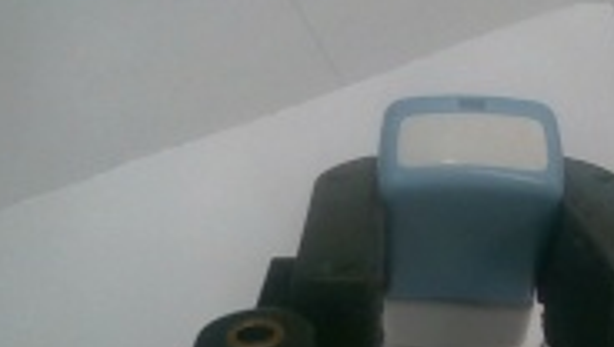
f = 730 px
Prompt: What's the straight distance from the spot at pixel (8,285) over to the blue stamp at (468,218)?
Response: ~9.6 cm

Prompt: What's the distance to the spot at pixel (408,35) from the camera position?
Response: Looks like 16.8 cm.

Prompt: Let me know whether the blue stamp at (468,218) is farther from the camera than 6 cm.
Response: yes

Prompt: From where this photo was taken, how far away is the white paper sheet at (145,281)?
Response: 14.2 cm or so.

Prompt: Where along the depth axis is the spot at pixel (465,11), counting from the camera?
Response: It's about 16.9 cm away.

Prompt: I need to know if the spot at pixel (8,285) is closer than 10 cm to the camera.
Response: no

